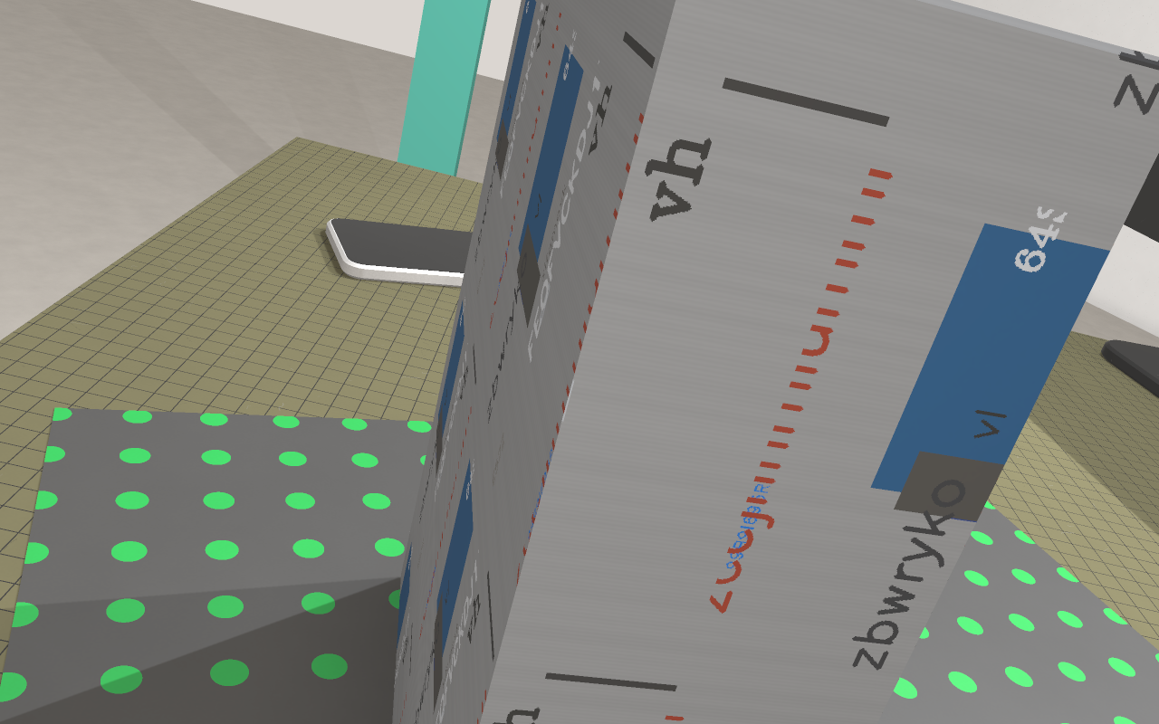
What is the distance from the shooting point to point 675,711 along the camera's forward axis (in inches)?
5.31

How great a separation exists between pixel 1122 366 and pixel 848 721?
64.7 cm

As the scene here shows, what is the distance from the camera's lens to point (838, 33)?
97 millimetres

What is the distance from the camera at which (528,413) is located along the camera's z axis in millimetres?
134

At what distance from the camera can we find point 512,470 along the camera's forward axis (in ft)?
0.457

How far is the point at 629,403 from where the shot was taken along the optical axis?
0.369 ft

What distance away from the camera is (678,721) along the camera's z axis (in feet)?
0.445

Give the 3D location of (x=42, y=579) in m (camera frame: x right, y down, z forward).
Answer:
(-0.146, 0.059, 0.269)

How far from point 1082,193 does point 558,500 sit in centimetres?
6.7

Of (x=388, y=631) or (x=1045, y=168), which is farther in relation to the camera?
(x=388, y=631)

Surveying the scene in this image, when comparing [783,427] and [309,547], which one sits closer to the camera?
[783,427]

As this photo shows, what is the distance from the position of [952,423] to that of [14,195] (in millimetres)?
2300

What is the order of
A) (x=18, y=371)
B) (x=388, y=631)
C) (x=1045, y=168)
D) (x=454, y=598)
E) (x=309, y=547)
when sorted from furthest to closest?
(x=18, y=371)
(x=309, y=547)
(x=388, y=631)
(x=454, y=598)
(x=1045, y=168)

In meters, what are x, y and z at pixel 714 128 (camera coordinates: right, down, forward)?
(0.014, -0.023, 0.099)

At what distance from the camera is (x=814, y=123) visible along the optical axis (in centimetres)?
10.0

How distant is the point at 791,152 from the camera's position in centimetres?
10.2

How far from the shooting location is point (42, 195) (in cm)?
207.5

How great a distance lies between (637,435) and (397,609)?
19.9 cm

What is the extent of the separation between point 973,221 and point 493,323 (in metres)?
0.098

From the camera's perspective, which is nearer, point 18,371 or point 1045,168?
point 1045,168

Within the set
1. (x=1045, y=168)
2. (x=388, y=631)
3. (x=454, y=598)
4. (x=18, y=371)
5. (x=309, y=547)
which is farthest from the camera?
(x=18, y=371)

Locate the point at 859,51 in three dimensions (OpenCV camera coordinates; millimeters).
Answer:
(28, -31, 98)
